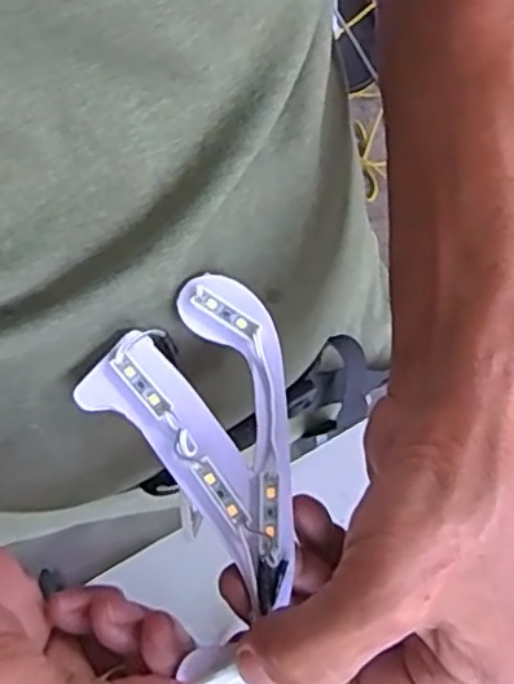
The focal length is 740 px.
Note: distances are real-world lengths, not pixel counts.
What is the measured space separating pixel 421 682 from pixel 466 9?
239 mm

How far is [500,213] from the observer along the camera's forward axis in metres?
0.246

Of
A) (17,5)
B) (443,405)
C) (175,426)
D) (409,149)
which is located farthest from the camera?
(409,149)

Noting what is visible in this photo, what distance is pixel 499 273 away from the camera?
0.779ft

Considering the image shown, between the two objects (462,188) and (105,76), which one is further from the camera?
(462,188)

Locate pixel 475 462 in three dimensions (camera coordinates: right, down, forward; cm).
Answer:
(6.3, 3.4, 21.3)

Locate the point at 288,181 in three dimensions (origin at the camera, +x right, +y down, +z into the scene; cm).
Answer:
(1.2, -6.1, 27.7)

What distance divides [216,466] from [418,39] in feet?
0.619

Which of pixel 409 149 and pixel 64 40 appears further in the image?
pixel 409 149

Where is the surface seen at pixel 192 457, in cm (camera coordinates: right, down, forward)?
(-2.1, 3.8, 24.8)

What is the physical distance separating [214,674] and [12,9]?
20.3cm

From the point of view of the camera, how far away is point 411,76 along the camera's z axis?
29.3 centimetres

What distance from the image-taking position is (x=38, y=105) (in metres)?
0.223

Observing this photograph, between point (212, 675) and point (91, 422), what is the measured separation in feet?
0.308

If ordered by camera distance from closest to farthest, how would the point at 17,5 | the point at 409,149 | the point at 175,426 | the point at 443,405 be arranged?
1. the point at 17,5
2. the point at 443,405
3. the point at 175,426
4. the point at 409,149

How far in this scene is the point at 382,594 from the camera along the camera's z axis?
199 mm

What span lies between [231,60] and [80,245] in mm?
82

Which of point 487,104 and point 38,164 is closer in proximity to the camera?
point 38,164

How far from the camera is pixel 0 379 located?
0.258m

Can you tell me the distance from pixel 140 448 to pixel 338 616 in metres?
0.114

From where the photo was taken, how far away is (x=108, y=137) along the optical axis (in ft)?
0.772

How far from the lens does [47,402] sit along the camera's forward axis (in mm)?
263

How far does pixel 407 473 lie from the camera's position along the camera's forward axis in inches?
8.44
